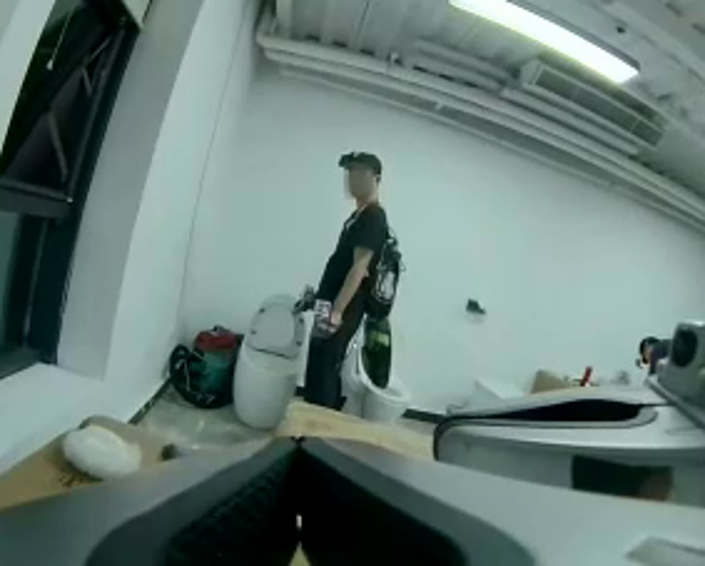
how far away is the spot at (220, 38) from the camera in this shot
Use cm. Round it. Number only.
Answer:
162
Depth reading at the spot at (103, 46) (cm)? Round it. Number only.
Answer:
114
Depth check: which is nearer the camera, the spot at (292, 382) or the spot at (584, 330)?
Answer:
spot at (292, 382)
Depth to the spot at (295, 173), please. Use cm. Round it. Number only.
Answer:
288
